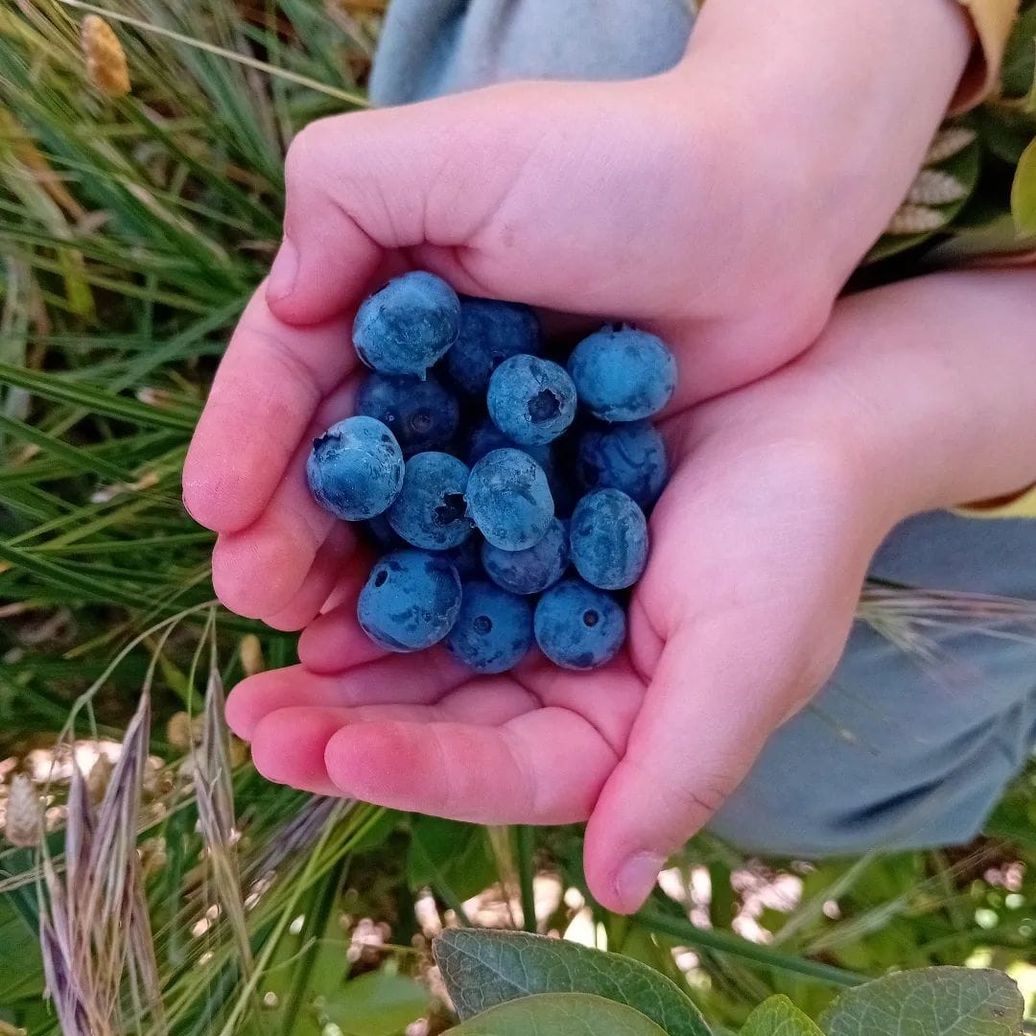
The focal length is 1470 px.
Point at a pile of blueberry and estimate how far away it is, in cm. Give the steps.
Pixel: (496, 477)
Endpoints: (443, 281), (553, 660)
Apparent size = sqrt((553 - 443)^2 + (660 - 281)^2) = 395 px
True size: about 6.1 cm
Distance = focal length * true size / apparent size = 1470 * 6.1 / 395 = 22.7 cm
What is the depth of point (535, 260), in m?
0.225
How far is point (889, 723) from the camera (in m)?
0.289
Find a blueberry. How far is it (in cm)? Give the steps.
Pixel: (623, 373)
Endpoints: (569, 364), (675, 381)
Apparent size = sqrt((675 - 569)^2 + (381 - 364)^2) = 107 px
True size: about 1.7 cm
Distance = focal length * true size / apparent size = 1470 * 1.7 / 107 = 23.4 cm
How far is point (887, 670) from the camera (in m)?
0.292
